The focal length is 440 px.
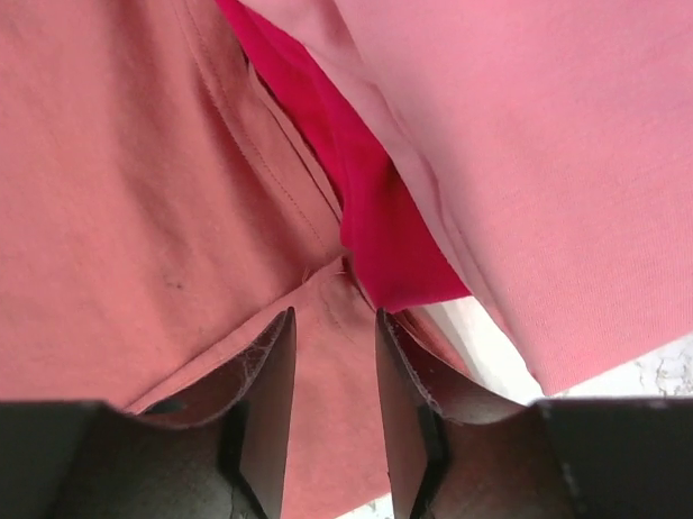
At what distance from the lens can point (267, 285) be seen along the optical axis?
8.26 inches

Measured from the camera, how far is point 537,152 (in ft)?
0.352

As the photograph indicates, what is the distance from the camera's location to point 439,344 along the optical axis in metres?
0.205

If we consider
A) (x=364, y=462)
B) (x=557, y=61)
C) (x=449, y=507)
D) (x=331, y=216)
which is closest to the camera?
(x=449, y=507)

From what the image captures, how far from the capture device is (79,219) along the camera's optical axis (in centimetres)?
21.5

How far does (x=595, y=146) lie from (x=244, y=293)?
0.159 metres

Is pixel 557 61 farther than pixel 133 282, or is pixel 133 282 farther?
pixel 133 282

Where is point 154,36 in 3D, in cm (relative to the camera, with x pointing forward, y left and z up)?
(19.3, 8.6, 9.9)

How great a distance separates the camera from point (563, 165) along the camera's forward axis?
108mm

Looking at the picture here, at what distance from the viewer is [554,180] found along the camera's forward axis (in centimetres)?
10.9

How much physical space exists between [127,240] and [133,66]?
81 mm

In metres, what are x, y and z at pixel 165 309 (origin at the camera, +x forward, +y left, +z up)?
(0.218, 0.091, -0.025)

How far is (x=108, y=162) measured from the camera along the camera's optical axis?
207 millimetres

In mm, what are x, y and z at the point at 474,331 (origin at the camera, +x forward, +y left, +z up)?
(202, -59, -33)

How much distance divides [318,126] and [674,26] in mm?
114

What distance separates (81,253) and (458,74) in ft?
0.657

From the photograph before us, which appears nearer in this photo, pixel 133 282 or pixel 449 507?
pixel 449 507

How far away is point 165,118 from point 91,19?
0.179 feet

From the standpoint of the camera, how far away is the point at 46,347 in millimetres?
231

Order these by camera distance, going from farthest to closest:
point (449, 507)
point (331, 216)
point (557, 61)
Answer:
point (331, 216) → point (557, 61) → point (449, 507)

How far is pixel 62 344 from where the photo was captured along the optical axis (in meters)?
0.230

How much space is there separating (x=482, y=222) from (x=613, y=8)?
5.6 cm
